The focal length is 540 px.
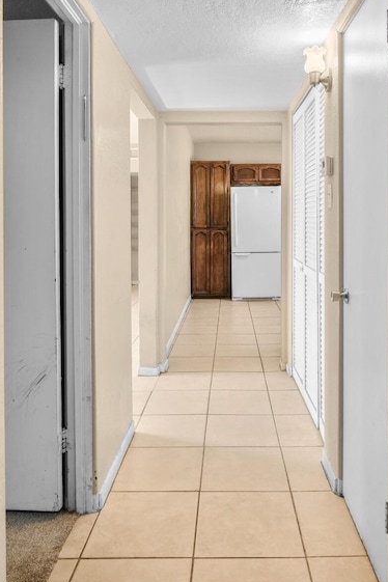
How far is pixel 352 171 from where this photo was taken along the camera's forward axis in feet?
6.97

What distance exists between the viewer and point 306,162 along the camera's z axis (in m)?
3.39

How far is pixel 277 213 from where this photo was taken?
25.7 feet

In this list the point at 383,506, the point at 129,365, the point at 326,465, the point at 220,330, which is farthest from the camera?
the point at 220,330

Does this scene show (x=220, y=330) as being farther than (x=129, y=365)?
Yes

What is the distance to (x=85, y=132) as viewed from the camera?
7.40 ft

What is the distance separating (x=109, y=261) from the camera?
103 inches

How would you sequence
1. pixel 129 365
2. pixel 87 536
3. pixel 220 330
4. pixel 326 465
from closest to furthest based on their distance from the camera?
1. pixel 87 536
2. pixel 326 465
3. pixel 129 365
4. pixel 220 330

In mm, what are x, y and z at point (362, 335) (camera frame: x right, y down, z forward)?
(633, 165, 2002)

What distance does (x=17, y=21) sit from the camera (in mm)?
2146

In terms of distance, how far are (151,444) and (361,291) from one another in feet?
5.22

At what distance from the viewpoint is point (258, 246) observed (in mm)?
7856

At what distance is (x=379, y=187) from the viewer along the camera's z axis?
174 centimetres

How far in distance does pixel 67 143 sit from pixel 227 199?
237 inches

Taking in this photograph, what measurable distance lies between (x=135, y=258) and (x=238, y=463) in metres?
8.14

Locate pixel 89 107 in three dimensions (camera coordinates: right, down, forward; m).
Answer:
(-0.43, -0.77, 2.26)

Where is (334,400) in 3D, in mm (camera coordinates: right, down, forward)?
(645, 498, 2472)

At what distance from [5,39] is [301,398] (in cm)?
276

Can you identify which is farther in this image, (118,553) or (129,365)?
(129,365)

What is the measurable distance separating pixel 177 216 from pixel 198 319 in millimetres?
1313

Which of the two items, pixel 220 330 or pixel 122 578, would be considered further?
pixel 220 330

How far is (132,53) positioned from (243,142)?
17.7ft

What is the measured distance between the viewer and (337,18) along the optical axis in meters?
2.26
